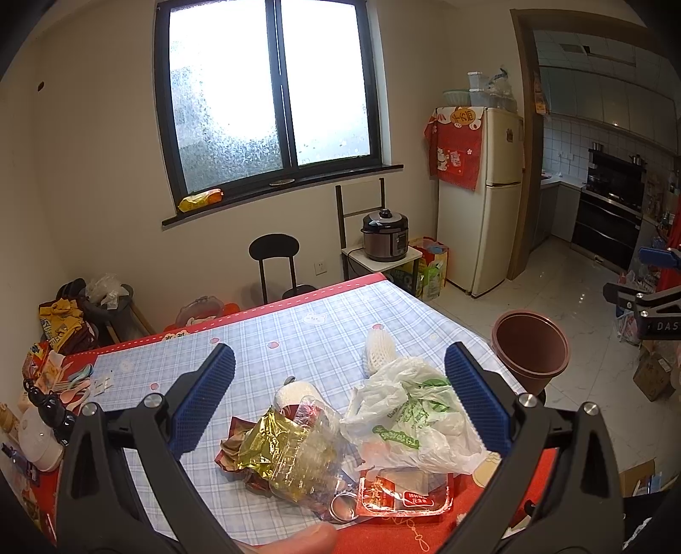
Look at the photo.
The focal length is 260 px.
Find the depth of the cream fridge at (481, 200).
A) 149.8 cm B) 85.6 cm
A
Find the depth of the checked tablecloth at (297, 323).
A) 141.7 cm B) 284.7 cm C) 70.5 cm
C
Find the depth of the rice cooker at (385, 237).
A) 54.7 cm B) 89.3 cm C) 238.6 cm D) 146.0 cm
D
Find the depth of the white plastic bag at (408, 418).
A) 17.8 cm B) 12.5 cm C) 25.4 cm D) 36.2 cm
D
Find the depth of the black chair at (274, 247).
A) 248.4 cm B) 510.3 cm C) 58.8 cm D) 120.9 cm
D
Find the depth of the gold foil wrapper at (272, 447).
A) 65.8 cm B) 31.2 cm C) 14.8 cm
B
